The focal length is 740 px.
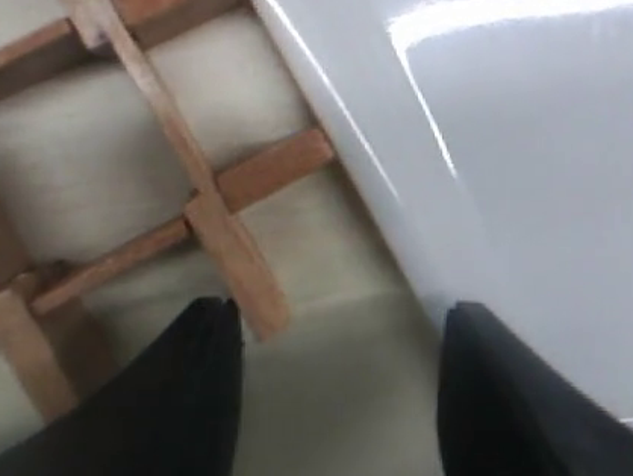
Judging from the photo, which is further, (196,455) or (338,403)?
(338,403)

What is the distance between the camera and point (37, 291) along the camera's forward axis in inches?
4.57

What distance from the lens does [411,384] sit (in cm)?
14.2

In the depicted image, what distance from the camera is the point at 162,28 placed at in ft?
0.40

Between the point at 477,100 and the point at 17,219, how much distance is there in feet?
0.28

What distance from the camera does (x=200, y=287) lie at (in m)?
0.14

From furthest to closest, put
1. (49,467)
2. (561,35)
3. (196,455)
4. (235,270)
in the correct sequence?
(561,35) > (235,270) > (196,455) > (49,467)

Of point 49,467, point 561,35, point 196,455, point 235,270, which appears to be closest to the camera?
point 49,467

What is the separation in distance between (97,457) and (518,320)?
0.293 feet

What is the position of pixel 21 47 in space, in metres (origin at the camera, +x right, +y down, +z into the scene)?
(-0.042, -0.027, 0.108)

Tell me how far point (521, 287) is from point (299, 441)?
0.05 meters

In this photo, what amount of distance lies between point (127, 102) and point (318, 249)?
0.04 metres

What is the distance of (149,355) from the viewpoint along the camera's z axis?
0.10 meters

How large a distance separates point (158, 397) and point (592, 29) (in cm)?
10.2

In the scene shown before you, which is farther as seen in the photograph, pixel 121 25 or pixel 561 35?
pixel 561 35

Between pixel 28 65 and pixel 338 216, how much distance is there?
5.7 cm

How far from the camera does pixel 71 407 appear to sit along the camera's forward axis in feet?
0.36

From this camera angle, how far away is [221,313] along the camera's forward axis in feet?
0.36

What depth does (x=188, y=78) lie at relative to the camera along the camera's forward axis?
13.2cm

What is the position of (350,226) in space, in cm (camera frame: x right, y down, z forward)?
(0.6, -0.2, 13.7)

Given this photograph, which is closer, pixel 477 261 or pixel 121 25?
pixel 121 25

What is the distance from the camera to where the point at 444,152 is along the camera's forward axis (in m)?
0.14

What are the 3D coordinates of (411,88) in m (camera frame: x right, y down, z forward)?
(0.017, -0.027, 0.133)
